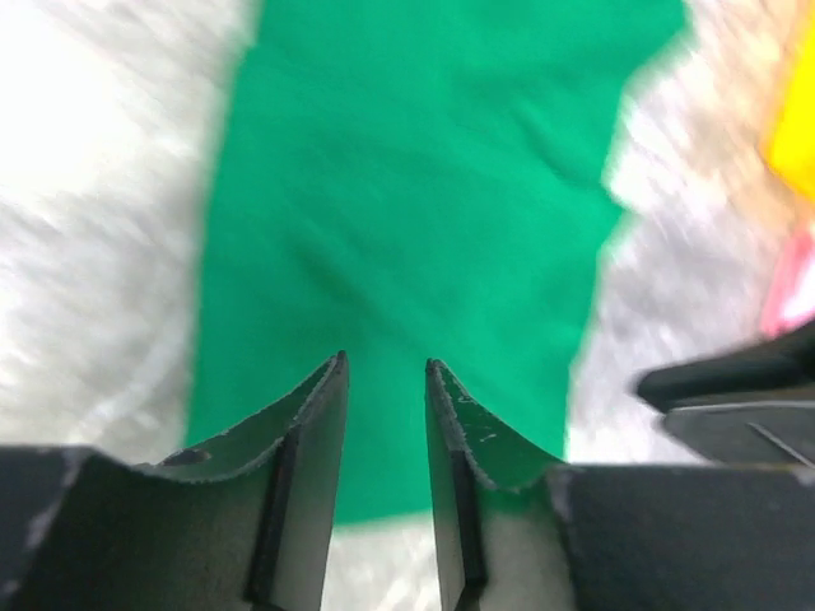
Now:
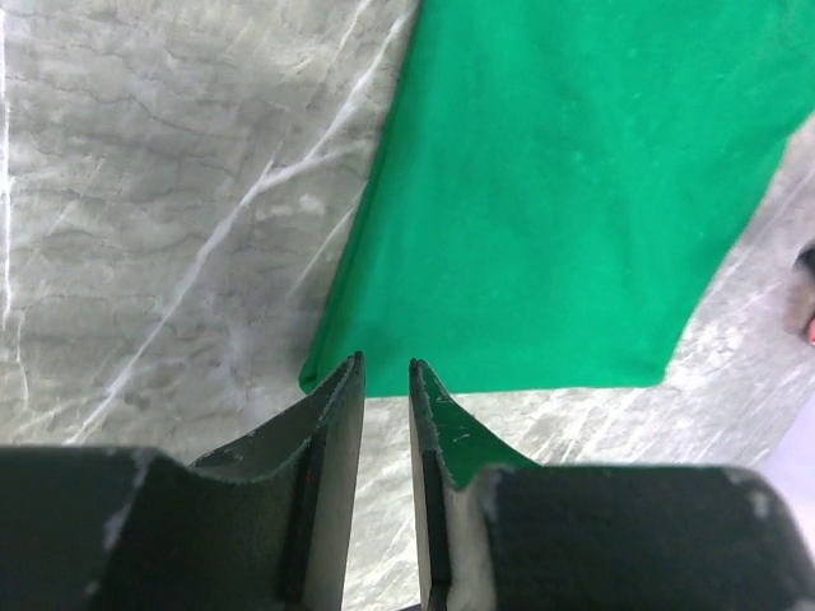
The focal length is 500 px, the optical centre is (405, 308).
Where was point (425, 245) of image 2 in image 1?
hidden
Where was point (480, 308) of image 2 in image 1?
hidden
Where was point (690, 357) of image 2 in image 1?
hidden
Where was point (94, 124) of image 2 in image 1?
out of view
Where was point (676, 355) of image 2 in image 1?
hidden
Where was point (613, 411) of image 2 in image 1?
hidden
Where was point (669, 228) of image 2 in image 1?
[506, 372]
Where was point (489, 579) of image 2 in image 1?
on the gripper
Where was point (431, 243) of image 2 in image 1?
hidden
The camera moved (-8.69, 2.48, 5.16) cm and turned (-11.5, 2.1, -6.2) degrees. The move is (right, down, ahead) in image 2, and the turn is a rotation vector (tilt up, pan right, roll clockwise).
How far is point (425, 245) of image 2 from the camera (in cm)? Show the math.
Same point in image 1: hidden, so can't triangulate
Depth ≈ 17.6 cm
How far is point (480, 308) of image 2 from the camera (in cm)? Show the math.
Same point in image 1: hidden, so can't triangulate
Depth ≈ 20.5 cm
